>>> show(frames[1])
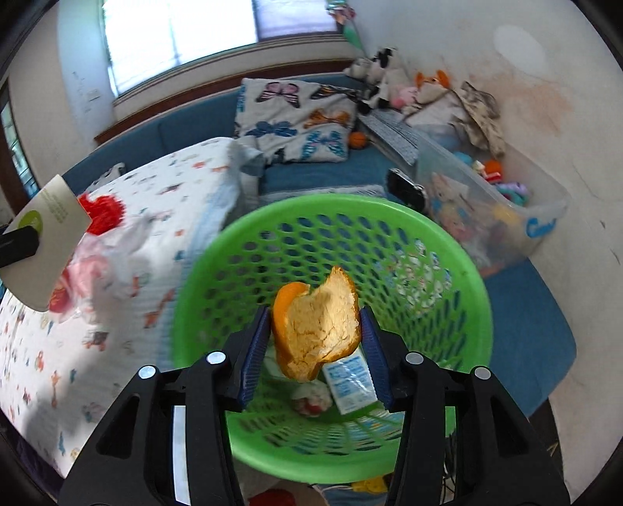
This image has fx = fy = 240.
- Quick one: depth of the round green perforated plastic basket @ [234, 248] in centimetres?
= 24.5
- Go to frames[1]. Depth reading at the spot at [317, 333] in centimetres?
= 10.9
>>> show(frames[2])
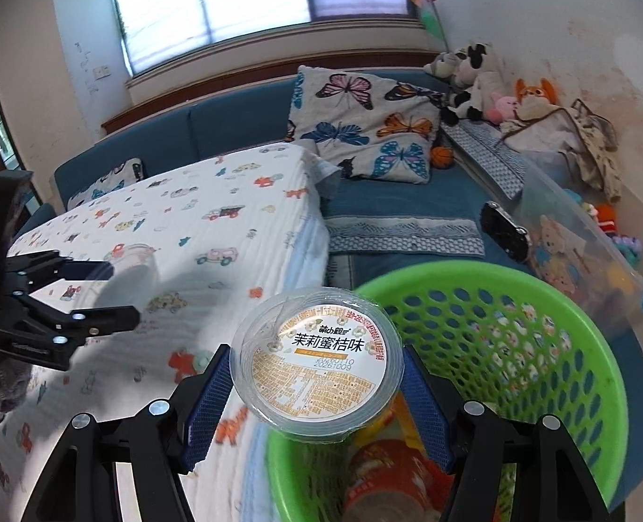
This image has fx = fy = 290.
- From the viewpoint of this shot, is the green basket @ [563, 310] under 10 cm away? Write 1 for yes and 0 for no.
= 0
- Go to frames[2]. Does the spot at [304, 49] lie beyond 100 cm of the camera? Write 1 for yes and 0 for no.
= 1
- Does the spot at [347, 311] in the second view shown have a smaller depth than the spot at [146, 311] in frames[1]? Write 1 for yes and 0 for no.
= 1
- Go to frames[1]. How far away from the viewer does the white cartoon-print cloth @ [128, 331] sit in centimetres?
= 17.5
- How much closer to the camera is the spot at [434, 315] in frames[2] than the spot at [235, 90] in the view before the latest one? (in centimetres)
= 75.1
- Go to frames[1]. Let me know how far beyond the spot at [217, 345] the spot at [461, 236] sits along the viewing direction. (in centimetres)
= 31.4
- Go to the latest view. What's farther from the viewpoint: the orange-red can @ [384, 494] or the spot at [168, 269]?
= spot at [168, 269]
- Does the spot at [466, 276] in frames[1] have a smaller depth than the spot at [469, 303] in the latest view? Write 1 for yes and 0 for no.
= 1
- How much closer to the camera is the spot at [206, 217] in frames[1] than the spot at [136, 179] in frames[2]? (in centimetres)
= 87.0
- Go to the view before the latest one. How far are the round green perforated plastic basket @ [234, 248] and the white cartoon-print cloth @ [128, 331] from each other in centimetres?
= 14.7
